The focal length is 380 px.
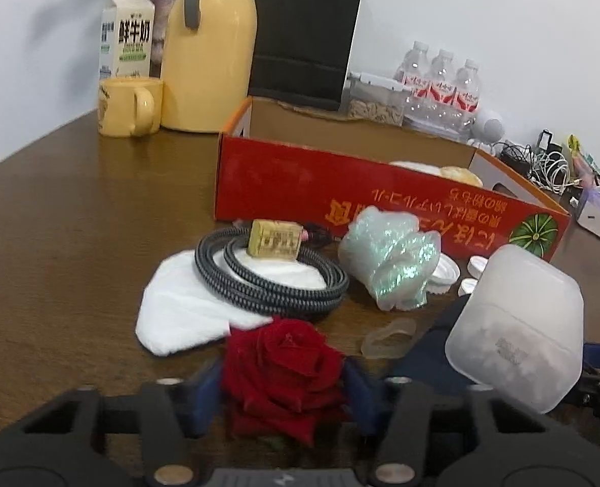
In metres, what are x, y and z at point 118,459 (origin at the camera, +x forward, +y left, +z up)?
(0.114, 0.068, -0.081)

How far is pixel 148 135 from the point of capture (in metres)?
0.489

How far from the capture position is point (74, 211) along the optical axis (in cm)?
27.4

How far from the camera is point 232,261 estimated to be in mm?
200

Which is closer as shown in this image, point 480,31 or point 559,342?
point 559,342

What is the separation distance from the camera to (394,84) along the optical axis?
0.615 m

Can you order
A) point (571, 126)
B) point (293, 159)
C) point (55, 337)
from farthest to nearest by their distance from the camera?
point (571, 126)
point (293, 159)
point (55, 337)

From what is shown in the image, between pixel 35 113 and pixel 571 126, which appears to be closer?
pixel 35 113

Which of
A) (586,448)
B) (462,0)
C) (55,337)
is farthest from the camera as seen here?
(462,0)

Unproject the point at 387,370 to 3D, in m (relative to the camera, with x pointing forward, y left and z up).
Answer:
(0.184, -0.046, -0.065)

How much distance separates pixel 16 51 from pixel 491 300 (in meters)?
0.996

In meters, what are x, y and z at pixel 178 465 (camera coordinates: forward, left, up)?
(0.058, 0.022, -0.041)

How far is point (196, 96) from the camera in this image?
19.64 inches

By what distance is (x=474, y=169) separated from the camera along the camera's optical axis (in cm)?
48.8

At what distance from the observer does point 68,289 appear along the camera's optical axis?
194mm

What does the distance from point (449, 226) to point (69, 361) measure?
0.943 ft

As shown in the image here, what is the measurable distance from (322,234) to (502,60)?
77.4 cm

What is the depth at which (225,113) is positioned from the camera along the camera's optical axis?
0.532m

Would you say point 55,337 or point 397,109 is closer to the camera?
point 55,337

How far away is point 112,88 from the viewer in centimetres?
43.3

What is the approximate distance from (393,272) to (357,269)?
2.2cm

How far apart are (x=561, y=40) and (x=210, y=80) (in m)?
0.860

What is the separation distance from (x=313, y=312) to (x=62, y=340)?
132 millimetres
